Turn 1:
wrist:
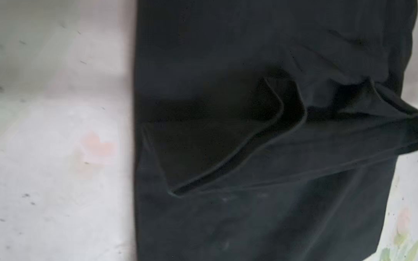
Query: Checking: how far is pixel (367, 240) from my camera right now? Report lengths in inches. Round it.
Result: 11 inches
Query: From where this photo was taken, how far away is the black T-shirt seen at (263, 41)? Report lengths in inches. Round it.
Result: 7 inches
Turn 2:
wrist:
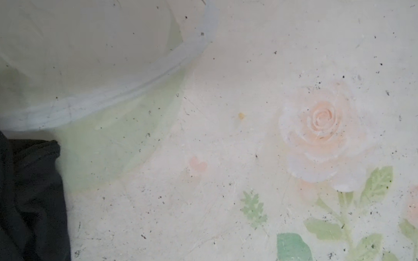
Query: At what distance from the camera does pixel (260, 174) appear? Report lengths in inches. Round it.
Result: 10 inches
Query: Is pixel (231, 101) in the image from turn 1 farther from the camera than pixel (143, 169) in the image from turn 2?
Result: no
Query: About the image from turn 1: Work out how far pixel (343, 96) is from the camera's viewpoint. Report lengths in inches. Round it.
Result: 9 inches
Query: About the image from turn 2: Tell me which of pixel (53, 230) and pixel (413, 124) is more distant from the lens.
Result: pixel (413, 124)
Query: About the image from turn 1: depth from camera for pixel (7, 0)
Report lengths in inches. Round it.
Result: 5 inches
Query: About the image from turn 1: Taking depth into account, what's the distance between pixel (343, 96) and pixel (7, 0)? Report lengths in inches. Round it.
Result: 9 inches
